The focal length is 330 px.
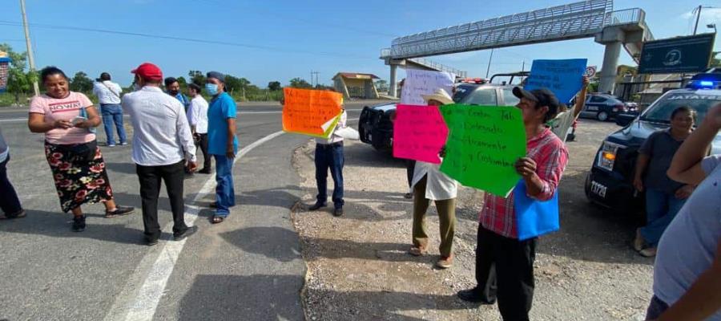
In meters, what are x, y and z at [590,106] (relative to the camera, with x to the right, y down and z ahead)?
(12.60, -2.97, 17.92)

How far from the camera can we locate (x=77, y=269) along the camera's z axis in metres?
2.82

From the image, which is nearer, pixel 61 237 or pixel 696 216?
pixel 696 216

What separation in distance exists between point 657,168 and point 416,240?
255 cm

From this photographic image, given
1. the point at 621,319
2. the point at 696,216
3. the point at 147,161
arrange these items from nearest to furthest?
the point at 696,216
the point at 621,319
the point at 147,161

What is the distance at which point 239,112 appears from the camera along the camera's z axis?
58.3 feet

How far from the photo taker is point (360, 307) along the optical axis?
247 centimetres

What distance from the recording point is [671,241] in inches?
46.4

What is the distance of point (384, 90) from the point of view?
191 ft

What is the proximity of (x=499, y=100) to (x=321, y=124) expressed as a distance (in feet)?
13.3

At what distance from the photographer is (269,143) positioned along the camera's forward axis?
9047 millimetres

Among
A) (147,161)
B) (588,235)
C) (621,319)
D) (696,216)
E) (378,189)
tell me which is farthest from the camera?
(378,189)

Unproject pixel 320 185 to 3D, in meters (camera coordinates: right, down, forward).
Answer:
(-0.55, 0.34, 4.41)

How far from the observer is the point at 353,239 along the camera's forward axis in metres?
3.59

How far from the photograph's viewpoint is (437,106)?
2.65 metres

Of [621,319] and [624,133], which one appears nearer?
[621,319]

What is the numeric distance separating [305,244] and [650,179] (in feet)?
11.9

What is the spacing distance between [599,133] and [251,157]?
517 inches

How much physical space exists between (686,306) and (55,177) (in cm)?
502

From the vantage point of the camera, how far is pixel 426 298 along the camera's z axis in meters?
2.62

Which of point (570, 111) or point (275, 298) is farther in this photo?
point (570, 111)

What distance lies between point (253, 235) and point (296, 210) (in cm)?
87

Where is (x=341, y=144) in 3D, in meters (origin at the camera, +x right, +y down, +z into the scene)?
(-0.25, -0.21, 4.41)
